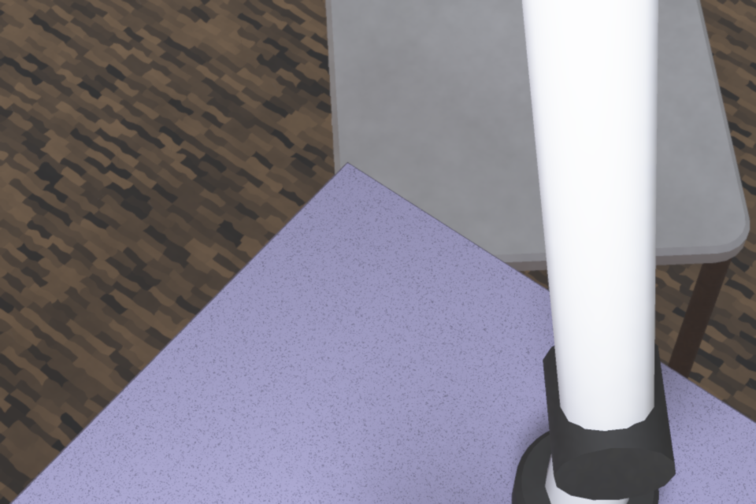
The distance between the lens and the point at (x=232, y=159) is 229.5 cm.
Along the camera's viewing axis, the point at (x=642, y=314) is 80.3 cm out.
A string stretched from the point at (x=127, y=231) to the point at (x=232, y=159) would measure 18.9 cm.
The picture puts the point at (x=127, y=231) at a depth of 222.4 cm.
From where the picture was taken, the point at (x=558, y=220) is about 73.4 cm away.
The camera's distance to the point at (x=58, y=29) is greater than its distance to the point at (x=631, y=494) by 148.6 cm.
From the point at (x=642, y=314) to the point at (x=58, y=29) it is 177.9 cm.
